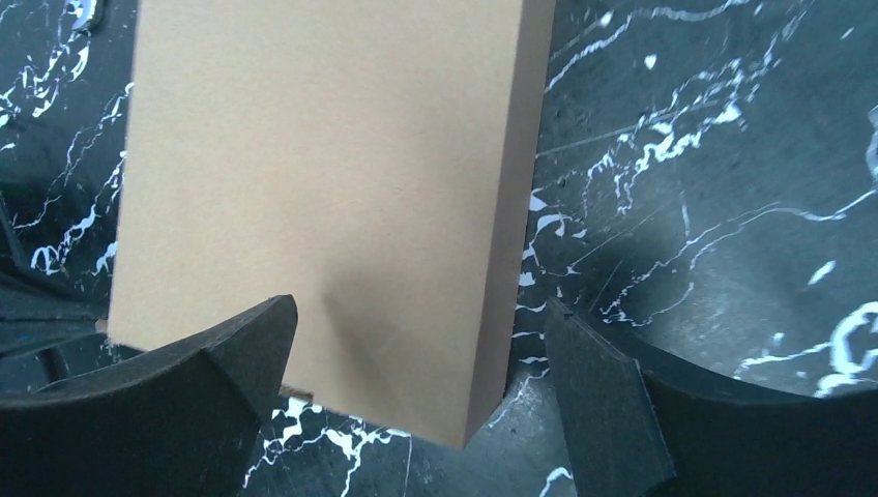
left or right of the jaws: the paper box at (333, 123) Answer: My answer: left.
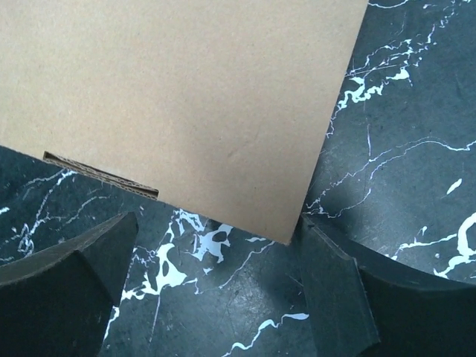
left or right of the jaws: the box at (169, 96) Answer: My answer: left.
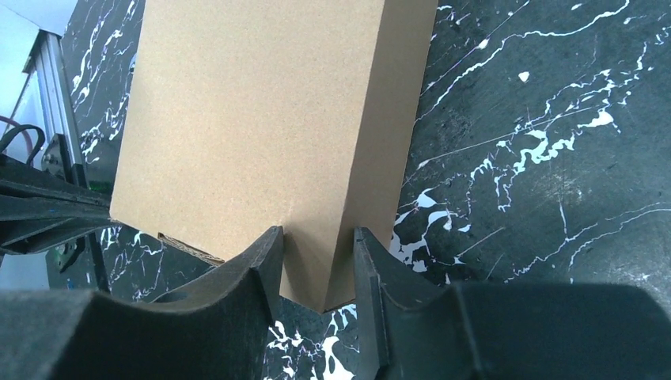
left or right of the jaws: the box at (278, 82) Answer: My answer: left.
